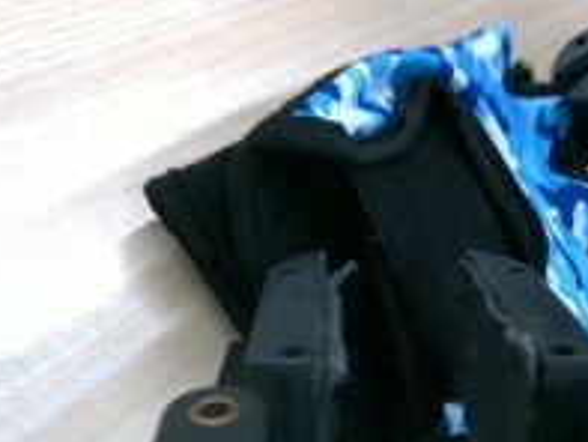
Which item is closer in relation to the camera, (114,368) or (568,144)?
(114,368)

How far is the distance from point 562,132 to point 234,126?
0.09 metres

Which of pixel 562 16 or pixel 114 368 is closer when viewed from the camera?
pixel 114 368

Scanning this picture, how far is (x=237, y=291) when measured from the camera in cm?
12.7

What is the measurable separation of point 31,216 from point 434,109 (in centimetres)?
8.6

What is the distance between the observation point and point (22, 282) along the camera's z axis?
12.1cm

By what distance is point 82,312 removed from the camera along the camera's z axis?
0.401ft

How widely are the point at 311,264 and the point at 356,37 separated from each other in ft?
0.41

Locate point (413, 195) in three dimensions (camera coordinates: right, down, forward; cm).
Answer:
(2.3, -0.5, 12.3)

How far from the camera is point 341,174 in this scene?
0.11 metres

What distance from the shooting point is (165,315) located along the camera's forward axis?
0.421ft

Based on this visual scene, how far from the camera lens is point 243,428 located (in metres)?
0.06

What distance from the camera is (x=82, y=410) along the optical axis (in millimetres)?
113

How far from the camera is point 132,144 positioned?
0.15m

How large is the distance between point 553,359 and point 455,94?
89 mm

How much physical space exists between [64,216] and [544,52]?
19.5cm

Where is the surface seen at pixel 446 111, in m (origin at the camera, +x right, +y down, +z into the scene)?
(0.034, -0.024, 0.143)

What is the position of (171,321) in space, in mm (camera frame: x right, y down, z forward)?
(-24, 20, 128)

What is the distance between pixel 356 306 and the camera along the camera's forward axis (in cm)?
10.7

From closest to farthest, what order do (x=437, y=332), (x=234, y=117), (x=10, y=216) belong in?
(x=437, y=332) → (x=10, y=216) → (x=234, y=117)

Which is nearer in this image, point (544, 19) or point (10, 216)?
point (10, 216)

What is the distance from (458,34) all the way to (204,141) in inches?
4.59

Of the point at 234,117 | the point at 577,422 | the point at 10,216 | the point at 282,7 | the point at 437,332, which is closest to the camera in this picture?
the point at 577,422
